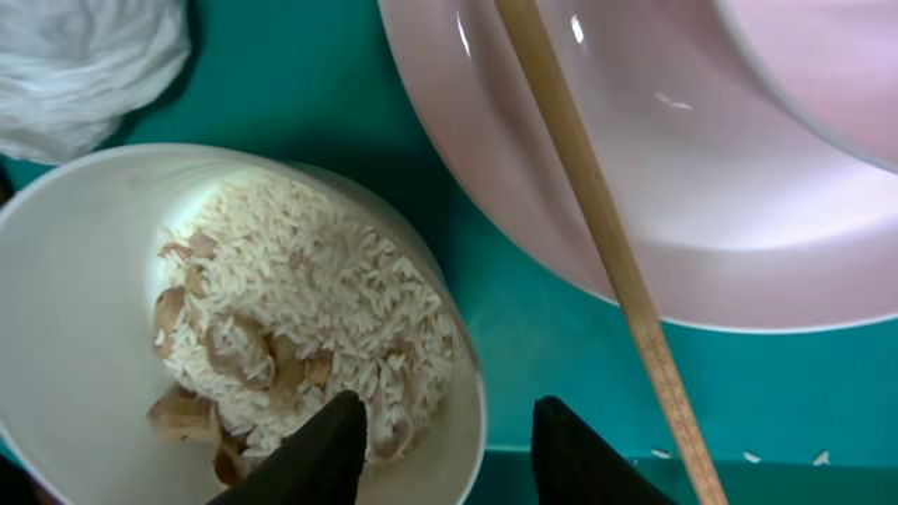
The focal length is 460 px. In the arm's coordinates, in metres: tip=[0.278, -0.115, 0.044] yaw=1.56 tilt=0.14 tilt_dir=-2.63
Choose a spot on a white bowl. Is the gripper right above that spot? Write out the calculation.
White bowl: pixel (86, 379)
Going straight down, the gripper lands at: (455, 342)
Gap right in the image ≈ -0.098 m
Gap up in the image ≈ -0.009 m
Image right, in the arm's axes = (cos(yaw), sin(yaw)) = (cos(1.56), sin(1.56)) = (0.011, 1.000)
Image up, in the arm's axes = (-sin(yaw), cos(yaw)) = (-1.000, 0.011)
Move = gap right × image right + gap up × image up = -0.098 × (0.011, 1.000) + (-0.009) × (-1.000, 0.011) = (0.008, -0.098) m
New position = tip + move = (0.278, -0.115) + (0.008, -0.098) = (0.286, -0.213) m
Length of the move = √(0.008² + (-0.098)²) = 0.098 m
Lined up (within 0.02 m)? 0.098 ≥ 0.02, so no
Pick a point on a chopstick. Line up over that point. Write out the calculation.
Chopstick: pixel (619, 253)
Going straight down, the gripper lands at: (455, 342)
Gap right in the image ≈ 0.037 m
Gap up in the image ≈ 0.029 m
Image right, in the arm's axes = (cos(yaw), sin(yaw)) = (cos(1.56), sin(1.56)) = (0.011, 1.000)
Image up, in the arm's axes = (-sin(yaw), cos(yaw)) = (-1.000, 0.011)
Move = gap right × image right + gap up × image up = 0.037 × (0.011, 1.000) + 0.029 × (-1.000, 0.011) = (-0.029, 0.037) m
New position = tip + move = (0.278, -0.115) + (-0.029, 0.037) = (0.249, -0.078) m
Length of the move = √((-0.029)² + 0.037²) = 0.047 m
Lined up to begin with (within 0.02 m)? 0.047 ≥ 0.02, so no
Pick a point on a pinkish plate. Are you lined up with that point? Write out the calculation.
Pinkish plate: pixel (759, 212)
Going straight down, the gripper lands at: (455, 342)
Gap right in the image ≈ 0.079 m
Gap up in the image ≈ 0.035 m
Image right, in the arm's axes = (cos(yaw), sin(yaw)) = (cos(1.56), sin(1.56)) = (0.011, 1.000)
Image up, in the arm's axes = (-sin(yaw), cos(yaw)) = (-1.000, 0.011)
Move = gap right × image right + gap up × image up = 0.079 × (0.011, 1.000) + 0.035 × (-1.000, 0.011) = (-0.034, 0.079) m
New position = tip + move = (0.278, -0.115) + (-0.034, 0.079) = (0.244, -0.036) m
Length of the move = √((-0.034)² + 0.079²) = 0.086 m
Lined up (within 0.02 m)? 0.086 ≥ 0.02, so no
